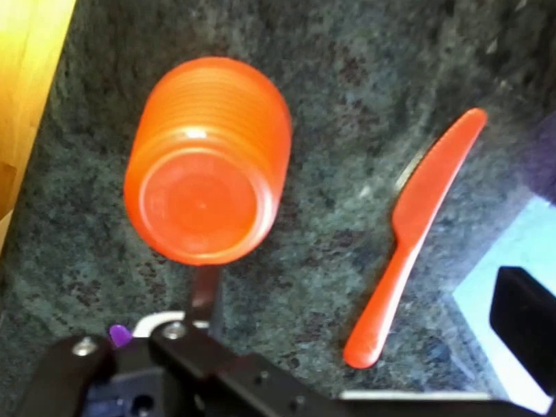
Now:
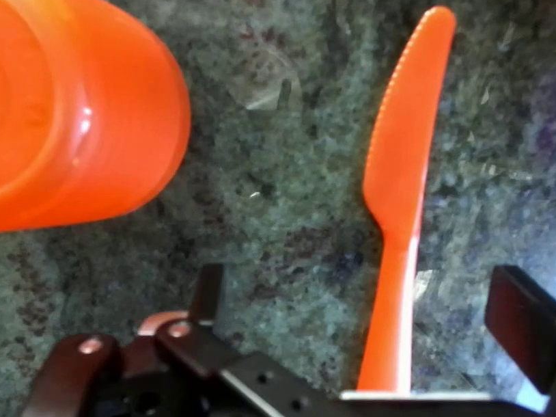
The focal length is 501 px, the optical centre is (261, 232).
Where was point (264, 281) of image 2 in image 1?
[313, 256]
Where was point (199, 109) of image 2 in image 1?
[297, 145]
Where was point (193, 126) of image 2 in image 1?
[290, 155]
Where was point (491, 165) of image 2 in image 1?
[480, 211]
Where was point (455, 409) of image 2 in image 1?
on the gripper
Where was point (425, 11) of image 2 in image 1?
[468, 110]
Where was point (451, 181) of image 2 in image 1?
[451, 217]
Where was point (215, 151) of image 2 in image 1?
[301, 173]
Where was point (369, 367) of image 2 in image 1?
[367, 316]
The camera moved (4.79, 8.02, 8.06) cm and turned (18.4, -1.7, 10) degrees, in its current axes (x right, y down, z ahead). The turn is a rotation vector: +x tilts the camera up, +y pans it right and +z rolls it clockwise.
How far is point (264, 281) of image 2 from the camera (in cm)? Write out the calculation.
Match in image 1: (313, 256)
Lens distortion: small
Corrected for the turn = (313, 256) rotated by (-18.4, 1.7, -10) degrees = (351, 413)
Parallax in y = 413 - 281 = 132 px
Pixels from centre = 413 - 232 = 181 px
Depth = (focal length · move down - pixels from centre · move ahead) / parallax = (501 · 8.02 - 181 · 8.06) / 132 = (4018.02 - 1458.86) / 132 = 2559.16 / 132 = 19.4 cm
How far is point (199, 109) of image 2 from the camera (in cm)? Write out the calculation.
Match in image 1: (297, 145)
Lens distortion: small
Corrected for the turn = (297, 145) rotated by (-18.4, 1.7, -10) degrees = (310, 300)
Parallax in y = 300 - 109 = 191 px
Pixels from centre = 300 - 232 = 68 px
Depth = (focal length · move down - pixels from centre · move ahead) / parallax = (501 · 8.02 - 68 · 8.06) / 191 = (4018.02 - 548.08) / 191 = 3469.94 / 191 = 18.2 cm
